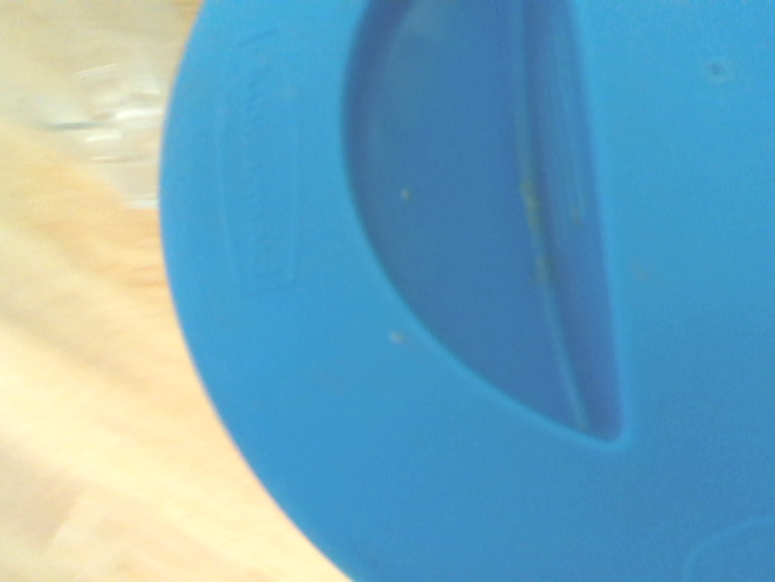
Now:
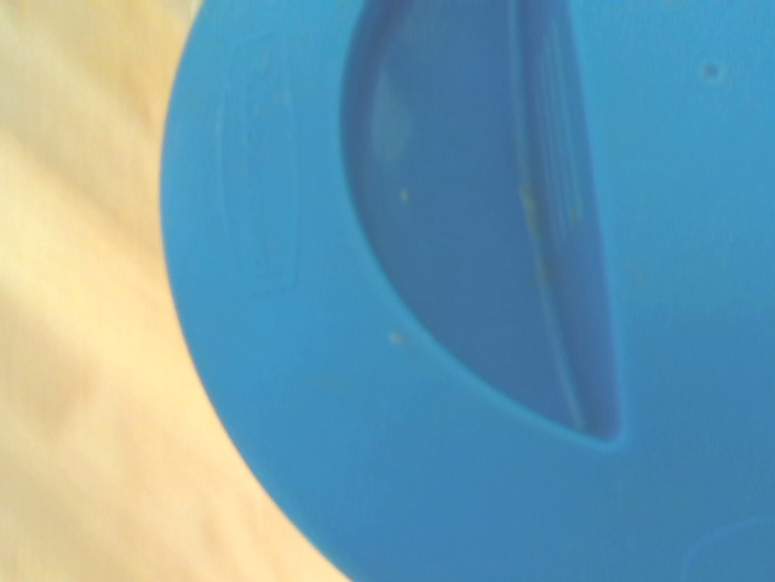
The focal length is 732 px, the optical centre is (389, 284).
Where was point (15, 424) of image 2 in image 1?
[12, 540]
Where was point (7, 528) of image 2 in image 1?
out of view
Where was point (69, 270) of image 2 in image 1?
[49, 385]
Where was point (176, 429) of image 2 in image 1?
[165, 523]
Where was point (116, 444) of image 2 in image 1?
[110, 545]
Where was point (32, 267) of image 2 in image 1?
[13, 387]
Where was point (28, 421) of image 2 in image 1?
[24, 535]
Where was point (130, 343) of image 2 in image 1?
[112, 446]
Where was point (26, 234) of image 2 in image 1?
[5, 357]
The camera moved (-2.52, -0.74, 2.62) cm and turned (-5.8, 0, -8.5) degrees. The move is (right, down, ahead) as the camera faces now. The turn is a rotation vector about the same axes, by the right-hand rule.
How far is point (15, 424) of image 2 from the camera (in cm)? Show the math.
Same point in image 1: (12, 540)
Lens distortion: small
With the camera's turn undone = (12, 540) rotated by (5.8, 0, 8.5) degrees = (-6, 403)
Parallax in x = -6 − 15 = -21 px
Pixels from centre = -6 − 389 = -395 px
Depth = (focal length × move right − pixels from centre × move ahead) ÷ parallax = (732 × (-2.52) − (-395) × 2.62) ÷ (-21) = (-1844.64 − (-1034.9)) ÷ (-21) = -809.74 ÷ (-21) = 38.6 cm
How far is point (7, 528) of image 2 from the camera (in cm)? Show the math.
Same point in image 1: out of view, so can't triangulate
Estimated depth ≈ 38.6 cm
